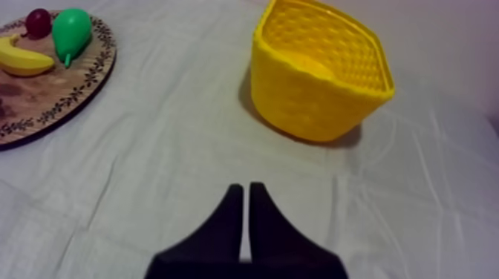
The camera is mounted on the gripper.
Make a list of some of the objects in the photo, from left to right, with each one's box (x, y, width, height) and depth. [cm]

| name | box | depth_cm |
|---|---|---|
| round wooden tray | [0, 16, 117, 134] | 27.2 |
| dark red toy cherry | [25, 8, 26, 31] | 33.2 |
| green toy pear | [53, 8, 38, 60] | 31.7 |
| yellow plastic basket | [251, 0, 143, 142] | 46.6 |

